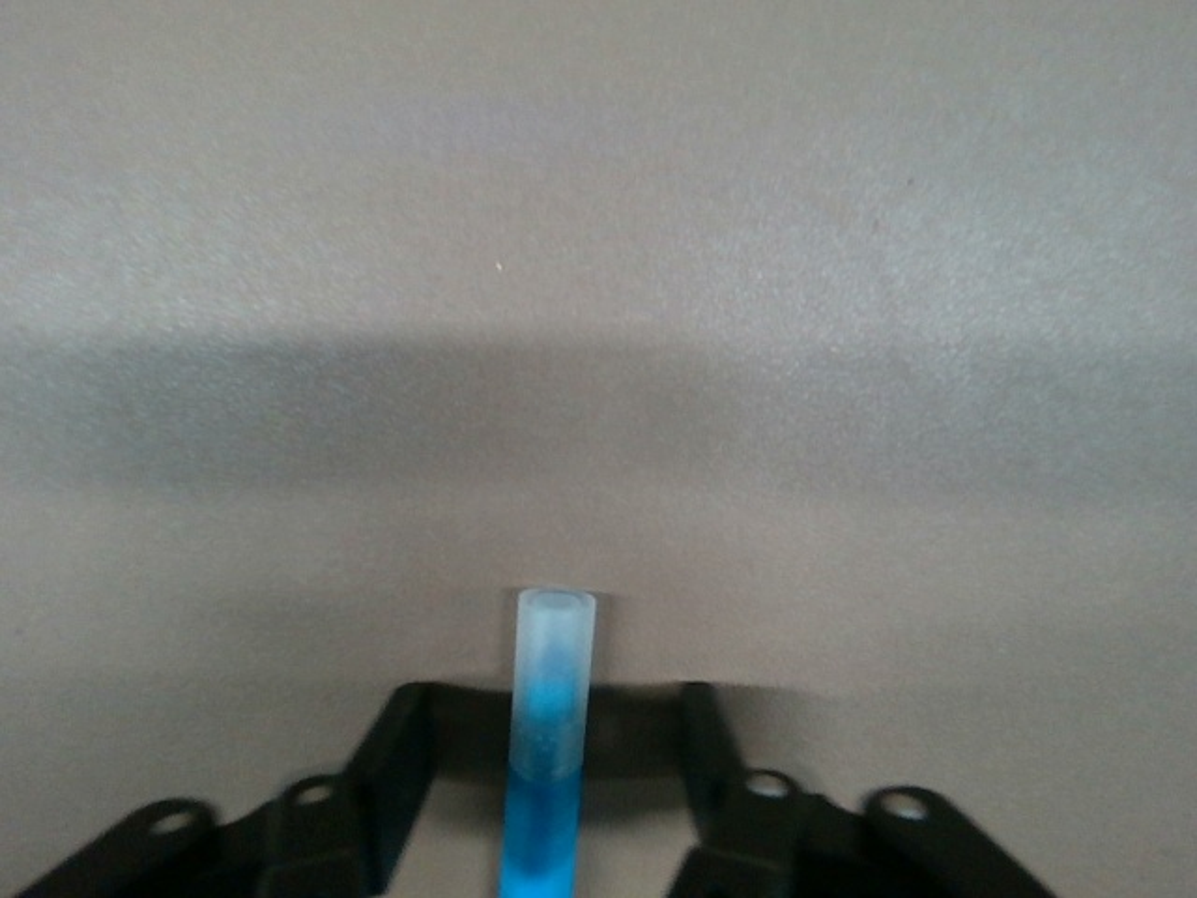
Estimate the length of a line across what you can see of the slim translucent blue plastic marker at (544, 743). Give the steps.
Actual size ≈ 1.5 cm
Endpoints: (509, 741), (584, 747)
Size in pixels = sqrt((584 - 509)^2 + (747 - 741)^2) = 75 px
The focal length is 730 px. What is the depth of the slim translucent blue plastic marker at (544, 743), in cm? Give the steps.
Depth = focal length * actual size / size in pixels = 730 * 1.5 / 75 = 14.6 cm
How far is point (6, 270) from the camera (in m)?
0.140
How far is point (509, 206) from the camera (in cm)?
13.7
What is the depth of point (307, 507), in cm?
14.5
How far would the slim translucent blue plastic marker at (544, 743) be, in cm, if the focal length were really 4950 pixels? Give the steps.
Depth = focal length * actual size / size in pixels = 4950 * 1.5 / 75 = 99.0 cm
